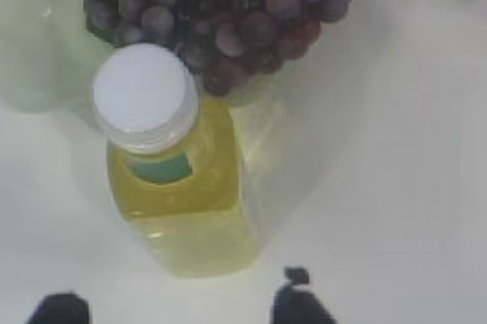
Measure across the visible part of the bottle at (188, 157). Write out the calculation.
True size ≈ 5.9 cm
Edge pixels: (110, 174), (237, 147)
Size in pixels = √((237 − 110)² + (174 − 147)²) = 130 px
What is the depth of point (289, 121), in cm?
55.4
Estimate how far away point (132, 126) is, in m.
0.347
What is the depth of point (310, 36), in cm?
49.1
